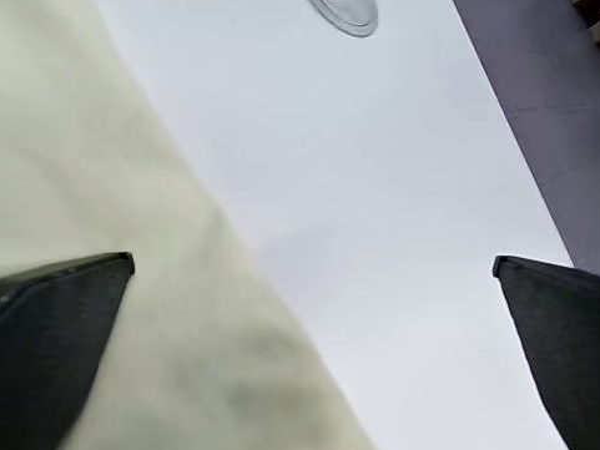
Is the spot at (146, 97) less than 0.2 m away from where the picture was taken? Yes.
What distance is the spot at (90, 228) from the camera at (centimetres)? Roughly 10.3 cm from the viewpoint.
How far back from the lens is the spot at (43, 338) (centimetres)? Roughly 6.9 cm.
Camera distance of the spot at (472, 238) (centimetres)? Roughly 21.8 cm from the viewpoint.
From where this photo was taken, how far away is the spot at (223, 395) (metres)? The spot at (223, 395) sits about 0.105 m away.
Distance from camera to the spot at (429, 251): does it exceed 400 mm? No.
